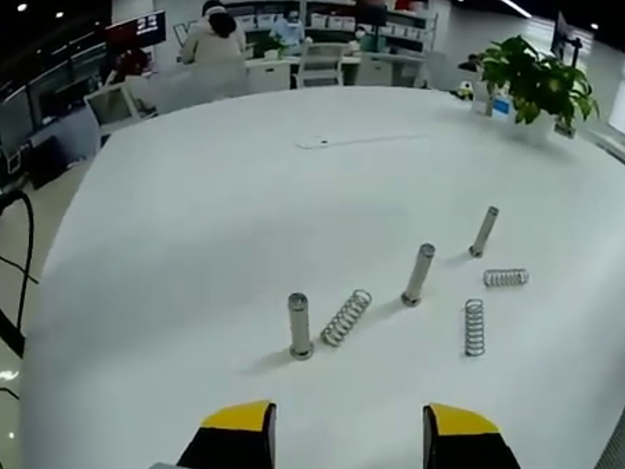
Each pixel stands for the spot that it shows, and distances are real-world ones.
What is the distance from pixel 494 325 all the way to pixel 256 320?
0.20 metres

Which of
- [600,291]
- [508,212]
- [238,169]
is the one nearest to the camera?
[600,291]

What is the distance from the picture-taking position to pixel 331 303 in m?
0.23

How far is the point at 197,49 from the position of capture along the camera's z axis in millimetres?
1812

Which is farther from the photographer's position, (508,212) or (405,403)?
(508,212)

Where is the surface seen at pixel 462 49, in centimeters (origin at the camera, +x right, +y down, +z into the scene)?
(324.5, -454.5, 522.6)

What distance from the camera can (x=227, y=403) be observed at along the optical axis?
0.17 meters

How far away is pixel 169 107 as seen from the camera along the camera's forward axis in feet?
3.21

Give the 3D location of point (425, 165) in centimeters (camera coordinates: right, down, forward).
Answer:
(18.5, -12.1, 45.8)

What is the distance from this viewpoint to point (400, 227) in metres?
0.32

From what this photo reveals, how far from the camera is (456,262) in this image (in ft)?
0.89

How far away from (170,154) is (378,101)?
65.2cm

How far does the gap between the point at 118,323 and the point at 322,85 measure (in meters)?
3.09

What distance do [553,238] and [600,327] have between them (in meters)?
0.16

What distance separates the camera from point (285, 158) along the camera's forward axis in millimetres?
470

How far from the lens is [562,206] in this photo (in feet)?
1.26

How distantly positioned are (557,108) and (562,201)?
0.40 metres

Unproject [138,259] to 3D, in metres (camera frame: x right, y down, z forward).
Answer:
(-0.195, 0.021, 0.285)

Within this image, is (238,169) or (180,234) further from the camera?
(238,169)

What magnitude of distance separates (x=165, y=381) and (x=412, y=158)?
47.8 cm

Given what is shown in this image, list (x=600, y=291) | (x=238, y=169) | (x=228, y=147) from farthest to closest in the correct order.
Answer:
(x=228, y=147) → (x=238, y=169) → (x=600, y=291)

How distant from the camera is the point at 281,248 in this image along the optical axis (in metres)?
0.29
